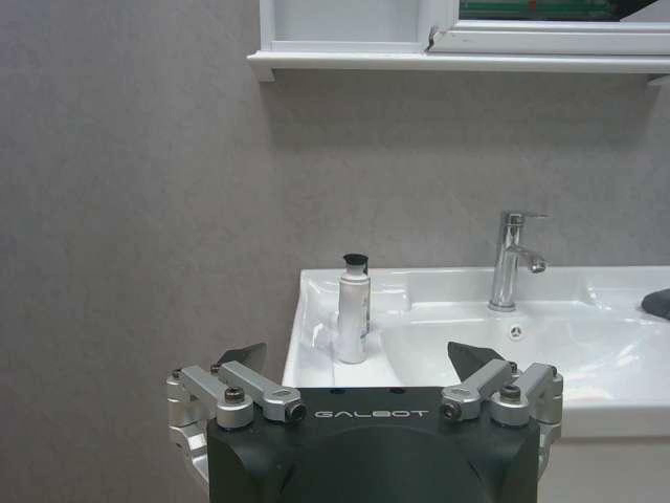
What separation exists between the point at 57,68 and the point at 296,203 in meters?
0.501

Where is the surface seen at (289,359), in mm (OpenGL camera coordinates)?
(-57, -119, -471)

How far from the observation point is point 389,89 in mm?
777

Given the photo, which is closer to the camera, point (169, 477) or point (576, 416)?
point (576, 416)

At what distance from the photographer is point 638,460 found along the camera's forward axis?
0.417 m

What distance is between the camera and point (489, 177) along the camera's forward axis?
81.5cm

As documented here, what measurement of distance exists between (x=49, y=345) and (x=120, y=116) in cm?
48.5

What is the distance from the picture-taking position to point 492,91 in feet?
2.579

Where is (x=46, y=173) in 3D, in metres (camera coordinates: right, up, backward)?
(-0.558, 0.158, -0.771)

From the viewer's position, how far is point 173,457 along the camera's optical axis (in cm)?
88.5

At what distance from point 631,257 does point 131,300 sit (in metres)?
1.040

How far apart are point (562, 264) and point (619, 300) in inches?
4.75

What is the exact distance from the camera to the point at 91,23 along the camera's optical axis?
0.732 metres

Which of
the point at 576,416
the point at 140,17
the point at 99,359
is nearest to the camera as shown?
the point at 576,416

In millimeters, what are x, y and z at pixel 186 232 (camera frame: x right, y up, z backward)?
(-300, 48, -805)

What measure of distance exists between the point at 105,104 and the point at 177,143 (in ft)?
0.484

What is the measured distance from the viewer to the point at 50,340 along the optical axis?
826 millimetres

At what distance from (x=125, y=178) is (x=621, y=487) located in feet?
2.892

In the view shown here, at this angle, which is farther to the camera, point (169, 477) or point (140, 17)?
point (169, 477)

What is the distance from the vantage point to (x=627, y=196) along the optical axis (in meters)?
0.834

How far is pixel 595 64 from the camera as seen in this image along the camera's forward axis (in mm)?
680

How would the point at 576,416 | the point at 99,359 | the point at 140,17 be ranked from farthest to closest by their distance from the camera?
the point at 99,359
the point at 140,17
the point at 576,416
